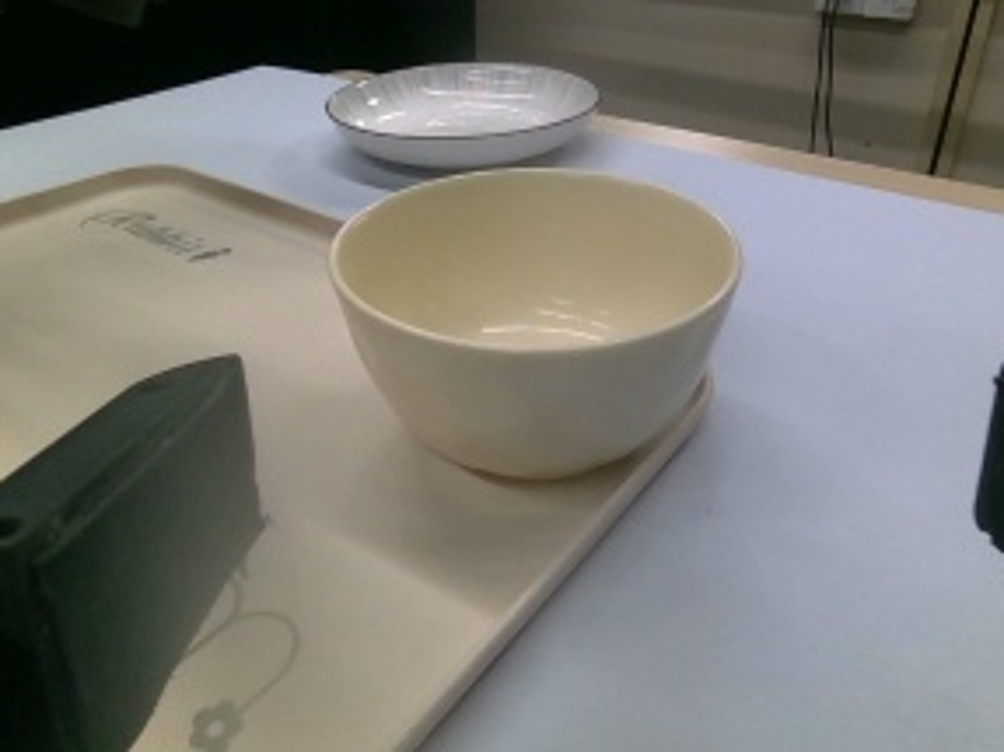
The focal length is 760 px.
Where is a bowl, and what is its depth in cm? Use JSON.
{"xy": [536, 281], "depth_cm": 29.5}
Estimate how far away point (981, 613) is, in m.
0.192
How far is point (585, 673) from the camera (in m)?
0.180
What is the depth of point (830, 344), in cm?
29.8
